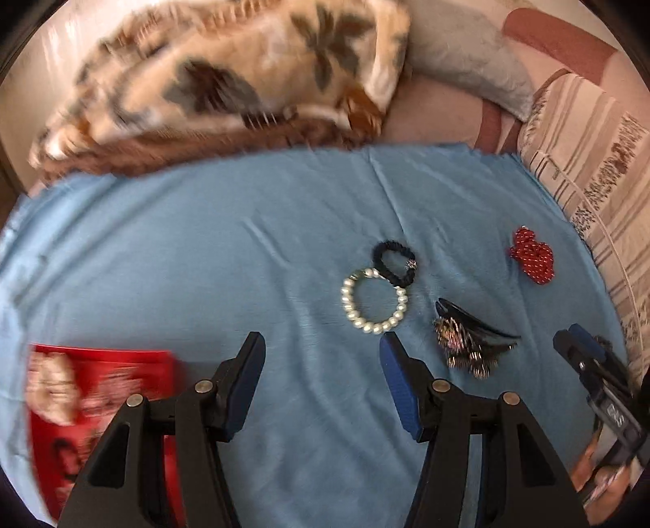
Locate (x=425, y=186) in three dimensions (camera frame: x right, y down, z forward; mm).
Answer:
(160, -134, 350)

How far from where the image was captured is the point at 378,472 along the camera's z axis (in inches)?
6.07

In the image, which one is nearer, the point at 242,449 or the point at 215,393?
the point at 215,393

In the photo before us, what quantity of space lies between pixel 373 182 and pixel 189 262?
269 millimetres

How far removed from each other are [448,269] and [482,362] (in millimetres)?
120

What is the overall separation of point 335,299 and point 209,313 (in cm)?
12.5

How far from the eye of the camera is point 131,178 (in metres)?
0.330

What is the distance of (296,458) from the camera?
0.159 m

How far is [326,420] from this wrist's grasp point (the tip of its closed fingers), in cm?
10.1

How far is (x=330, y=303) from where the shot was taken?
0.239m

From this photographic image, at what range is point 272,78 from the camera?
0.267 metres

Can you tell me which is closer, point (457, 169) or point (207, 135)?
point (207, 135)

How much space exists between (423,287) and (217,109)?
0.367 m

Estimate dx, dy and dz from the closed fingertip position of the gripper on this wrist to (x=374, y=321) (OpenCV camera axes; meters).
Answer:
(0.049, 0.013, 0.101)

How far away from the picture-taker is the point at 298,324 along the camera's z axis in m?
0.225

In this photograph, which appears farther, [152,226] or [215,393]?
[152,226]

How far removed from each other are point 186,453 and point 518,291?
1.190 feet

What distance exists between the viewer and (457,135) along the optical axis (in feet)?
1.407

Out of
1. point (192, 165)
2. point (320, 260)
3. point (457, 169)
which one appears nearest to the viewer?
point (320, 260)

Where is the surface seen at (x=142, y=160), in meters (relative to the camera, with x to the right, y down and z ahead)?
(-0.323, -0.199, 0.325)

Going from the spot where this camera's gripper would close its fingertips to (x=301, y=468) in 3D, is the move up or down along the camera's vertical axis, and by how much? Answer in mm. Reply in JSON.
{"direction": "down", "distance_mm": 123}

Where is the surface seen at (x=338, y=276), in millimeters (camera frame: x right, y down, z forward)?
(16, 5, 255)

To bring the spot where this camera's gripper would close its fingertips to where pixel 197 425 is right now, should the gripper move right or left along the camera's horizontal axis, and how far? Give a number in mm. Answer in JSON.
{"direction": "left", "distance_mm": 36}

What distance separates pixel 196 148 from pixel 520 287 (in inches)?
20.86

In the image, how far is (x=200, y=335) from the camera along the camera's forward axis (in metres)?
0.210

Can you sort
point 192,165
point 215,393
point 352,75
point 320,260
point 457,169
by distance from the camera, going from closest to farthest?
point 215,393 < point 320,260 < point 352,75 < point 192,165 < point 457,169

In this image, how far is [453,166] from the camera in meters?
0.395
